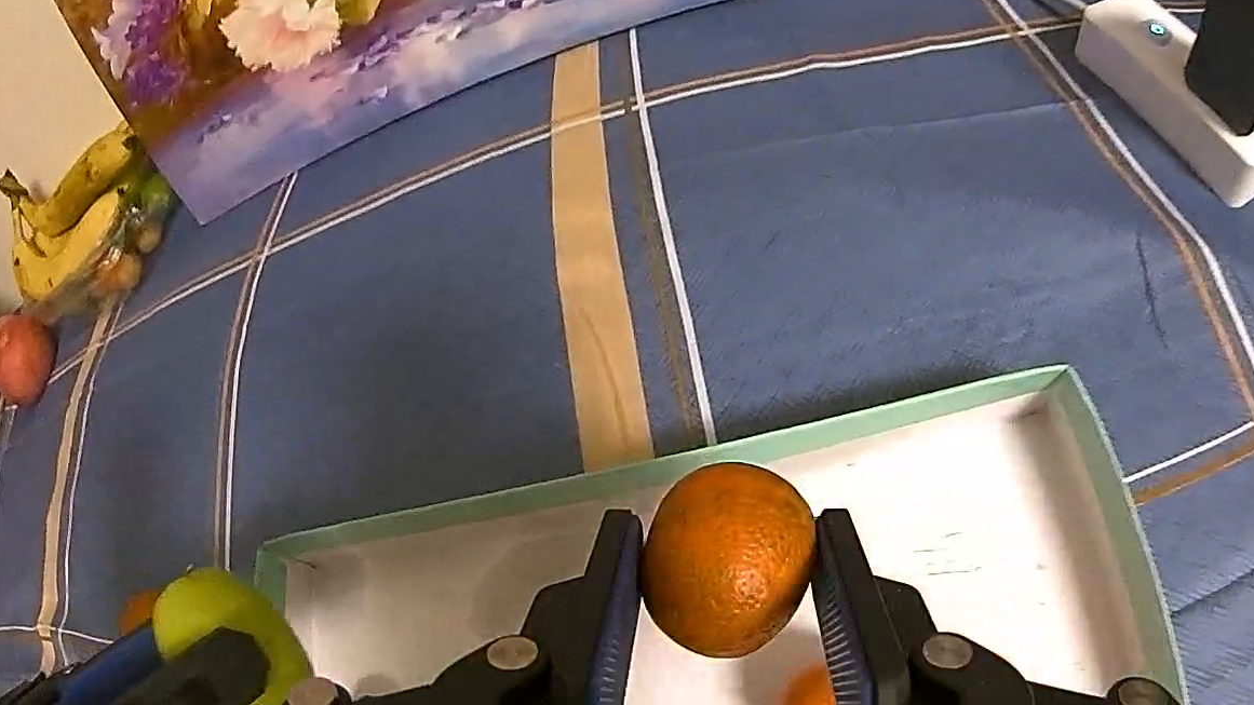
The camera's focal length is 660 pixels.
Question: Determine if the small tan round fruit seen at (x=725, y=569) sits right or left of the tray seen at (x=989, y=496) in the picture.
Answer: left

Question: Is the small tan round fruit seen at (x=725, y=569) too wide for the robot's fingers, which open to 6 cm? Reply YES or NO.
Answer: NO

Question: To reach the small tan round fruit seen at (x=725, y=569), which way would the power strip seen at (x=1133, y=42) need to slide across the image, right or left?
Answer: left

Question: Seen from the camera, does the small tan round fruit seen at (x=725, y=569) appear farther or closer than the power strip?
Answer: closer

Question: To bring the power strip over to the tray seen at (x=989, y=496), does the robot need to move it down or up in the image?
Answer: down

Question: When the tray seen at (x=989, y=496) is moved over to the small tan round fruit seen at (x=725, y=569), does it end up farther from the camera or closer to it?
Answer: closer

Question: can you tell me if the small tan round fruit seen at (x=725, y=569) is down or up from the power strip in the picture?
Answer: down

